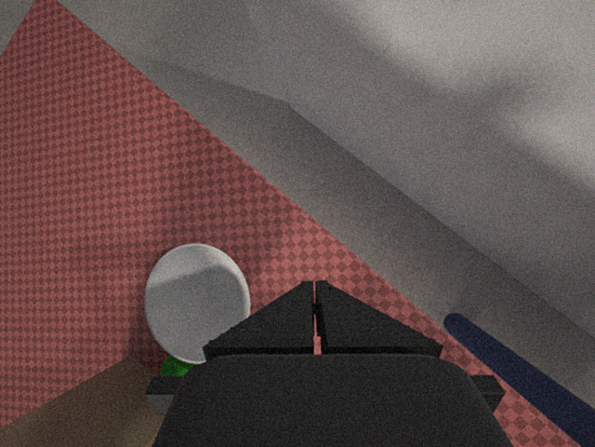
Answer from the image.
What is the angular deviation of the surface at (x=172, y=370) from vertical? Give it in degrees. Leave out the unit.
89
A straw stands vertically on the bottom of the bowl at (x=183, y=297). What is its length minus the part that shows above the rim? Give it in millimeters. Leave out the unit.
53
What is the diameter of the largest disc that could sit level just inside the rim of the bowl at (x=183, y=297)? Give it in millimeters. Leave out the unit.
108
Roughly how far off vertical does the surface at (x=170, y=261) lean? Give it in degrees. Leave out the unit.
28
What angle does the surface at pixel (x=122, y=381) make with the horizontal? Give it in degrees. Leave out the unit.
90
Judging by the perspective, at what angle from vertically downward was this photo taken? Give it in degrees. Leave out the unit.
12
